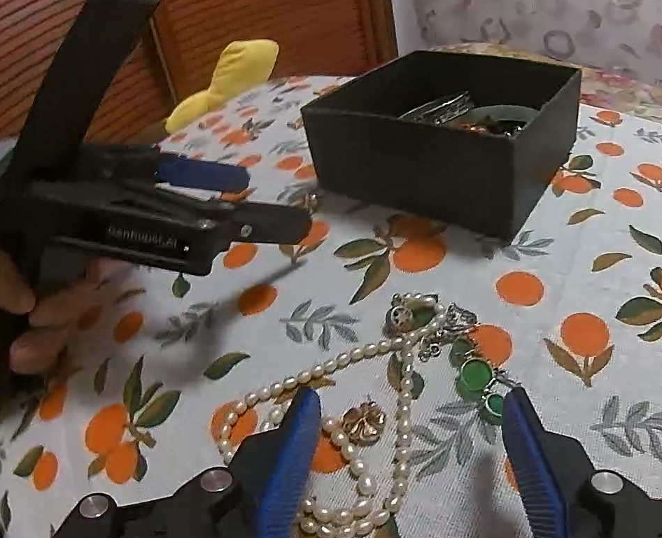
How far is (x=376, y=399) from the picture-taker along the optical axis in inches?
6.11

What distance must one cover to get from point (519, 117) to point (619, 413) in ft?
0.67

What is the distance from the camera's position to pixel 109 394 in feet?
0.62

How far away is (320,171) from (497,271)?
0.13 m

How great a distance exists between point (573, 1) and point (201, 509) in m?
2.17

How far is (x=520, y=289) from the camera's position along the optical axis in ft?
0.58

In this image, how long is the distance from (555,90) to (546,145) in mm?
72

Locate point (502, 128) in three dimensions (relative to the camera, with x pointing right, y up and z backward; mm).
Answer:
(111, 95, -260)

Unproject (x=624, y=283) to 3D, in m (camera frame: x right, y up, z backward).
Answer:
(0.131, -0.005, -0.161)

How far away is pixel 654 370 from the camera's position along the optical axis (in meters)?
0.13

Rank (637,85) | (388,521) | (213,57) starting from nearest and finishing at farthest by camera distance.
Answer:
1. (388,521)
2. (213,57)
3. (637,85)

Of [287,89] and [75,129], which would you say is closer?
[75,129]

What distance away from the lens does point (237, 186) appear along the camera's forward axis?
0.919ft

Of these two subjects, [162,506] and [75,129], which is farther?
[75,129]

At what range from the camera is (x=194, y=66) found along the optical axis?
87.1 centimetres

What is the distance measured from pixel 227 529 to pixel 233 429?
0.308 feet

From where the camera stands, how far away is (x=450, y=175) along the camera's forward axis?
19.7cm

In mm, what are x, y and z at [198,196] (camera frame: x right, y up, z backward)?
(-104, 56, -321)

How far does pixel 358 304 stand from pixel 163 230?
0.09 m

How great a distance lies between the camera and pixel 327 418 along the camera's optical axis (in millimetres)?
149

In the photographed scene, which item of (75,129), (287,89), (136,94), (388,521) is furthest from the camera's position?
(136,94)

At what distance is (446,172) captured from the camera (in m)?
0.20

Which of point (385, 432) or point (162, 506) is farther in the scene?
point (385, 432)
